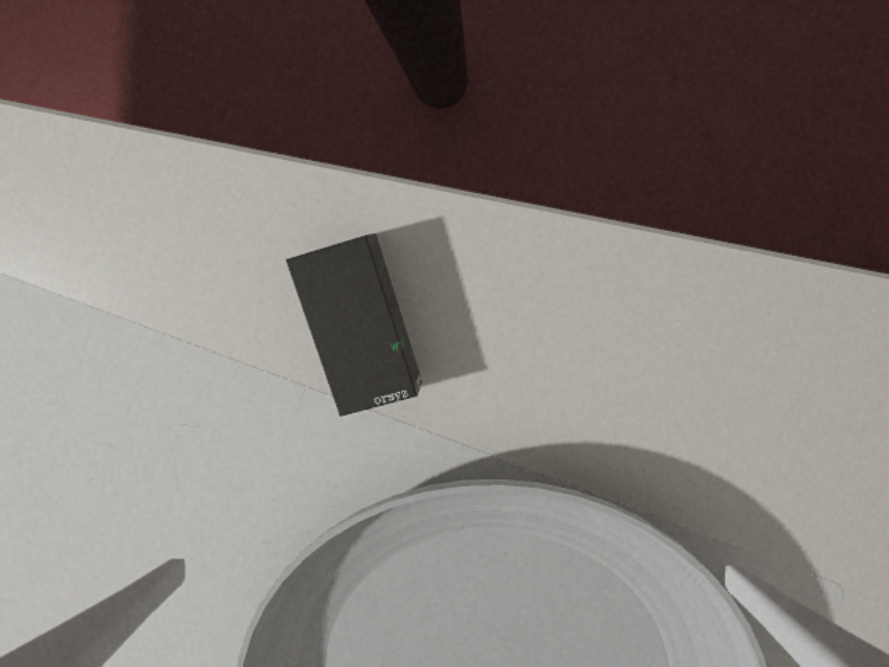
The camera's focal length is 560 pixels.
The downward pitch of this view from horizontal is 77 deg.
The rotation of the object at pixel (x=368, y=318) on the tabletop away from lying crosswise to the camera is 74 deg.
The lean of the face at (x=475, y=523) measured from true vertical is 72 deg.
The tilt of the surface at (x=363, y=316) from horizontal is 0 deg.
